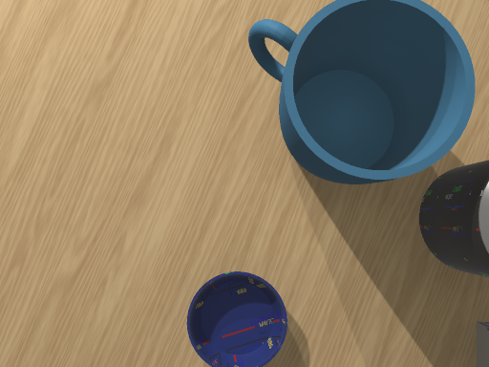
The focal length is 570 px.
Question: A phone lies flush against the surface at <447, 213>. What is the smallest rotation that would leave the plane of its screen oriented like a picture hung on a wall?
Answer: ~0°

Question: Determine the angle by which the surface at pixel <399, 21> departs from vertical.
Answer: ~1°

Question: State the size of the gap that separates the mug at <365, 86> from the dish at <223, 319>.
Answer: ~7.7 cm

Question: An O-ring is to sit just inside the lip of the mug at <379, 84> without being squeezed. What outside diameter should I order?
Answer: ~8.7 cm

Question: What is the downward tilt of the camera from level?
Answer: ~86°

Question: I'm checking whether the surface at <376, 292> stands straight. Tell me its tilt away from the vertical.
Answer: ~90°

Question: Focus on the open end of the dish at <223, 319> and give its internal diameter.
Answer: ~6.3 cm

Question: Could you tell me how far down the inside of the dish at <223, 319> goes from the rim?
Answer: ~1.7 cm

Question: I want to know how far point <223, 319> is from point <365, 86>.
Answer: ~19.0 cm

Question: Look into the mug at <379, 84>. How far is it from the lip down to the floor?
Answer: ~11.2 cm

